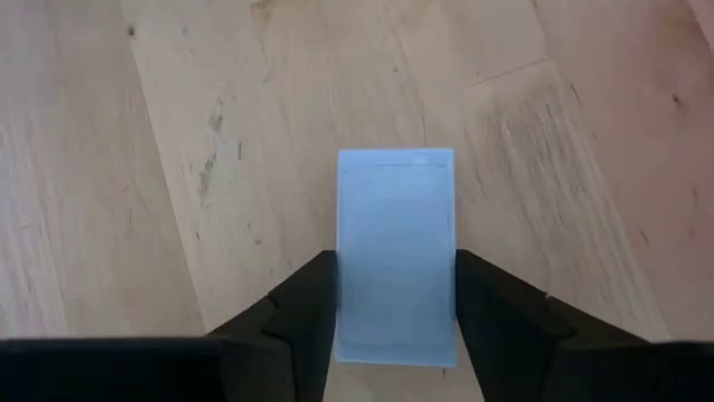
Checking: how far is the surface at (291, 310) from my camera right now? (in centimeters)
6.7 centimeters
Checking: how far is the surface at (15, 283) from my camera right now? (in centimeters)
12.7 centimeters
What's the 3D distance the surface at (604, 273) to the surface at (100, 117)? (in centimeters)
18.1 centimeters
Checking: how far is the surface at (291, 310) from the surface at (310, 233)? (in centimeters)
5.5 centimeters
